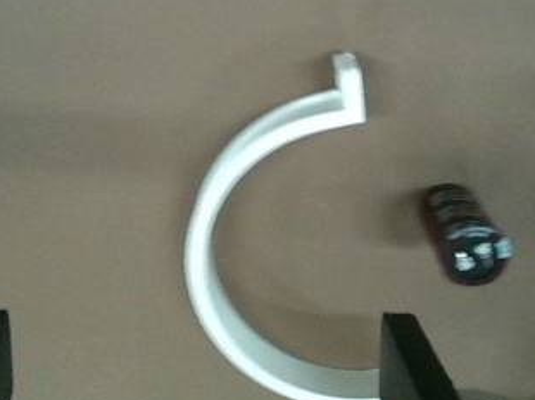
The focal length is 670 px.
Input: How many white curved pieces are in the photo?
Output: There is one white curved piece.
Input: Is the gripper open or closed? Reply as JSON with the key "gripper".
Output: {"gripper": "open"}
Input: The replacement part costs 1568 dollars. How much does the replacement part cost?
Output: The replacement part costs 1568 dollars.
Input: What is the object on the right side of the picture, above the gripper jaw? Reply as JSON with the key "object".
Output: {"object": "dark cylinder with pale printing, likely a capacitor"}
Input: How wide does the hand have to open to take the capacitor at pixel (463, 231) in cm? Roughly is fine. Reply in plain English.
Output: I'd put it at 3 cm.
